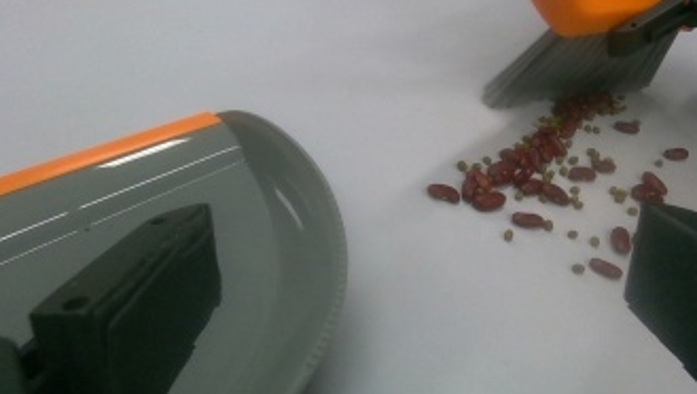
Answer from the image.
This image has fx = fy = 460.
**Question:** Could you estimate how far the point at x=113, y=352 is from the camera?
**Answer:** ~6.0 cm

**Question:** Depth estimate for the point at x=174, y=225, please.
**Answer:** ~8.1 cm

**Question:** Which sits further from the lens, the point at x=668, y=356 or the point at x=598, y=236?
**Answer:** the point at x=598, y=236

